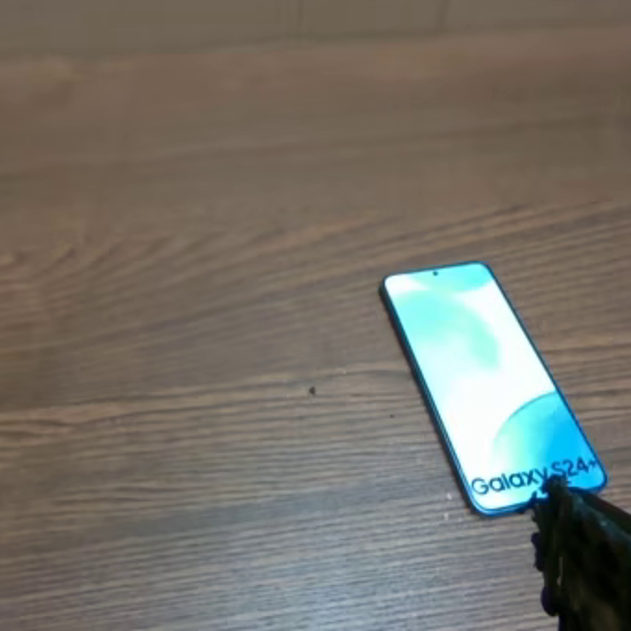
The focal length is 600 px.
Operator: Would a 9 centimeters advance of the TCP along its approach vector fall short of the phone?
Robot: yes
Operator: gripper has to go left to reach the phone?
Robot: no
